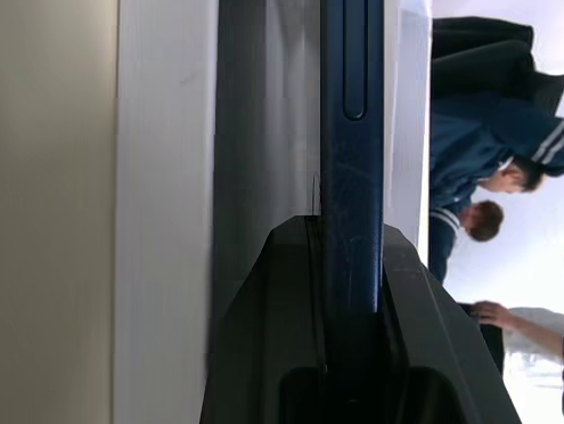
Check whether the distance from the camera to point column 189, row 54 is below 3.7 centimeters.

no

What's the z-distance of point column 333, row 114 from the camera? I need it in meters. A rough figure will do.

0.06 meters

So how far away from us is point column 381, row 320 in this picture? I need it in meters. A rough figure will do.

0.07 meters

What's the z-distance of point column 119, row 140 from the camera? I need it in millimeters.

85 millimeters

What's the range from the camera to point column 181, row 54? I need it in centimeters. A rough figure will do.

8 centimeters

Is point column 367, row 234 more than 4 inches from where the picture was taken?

no

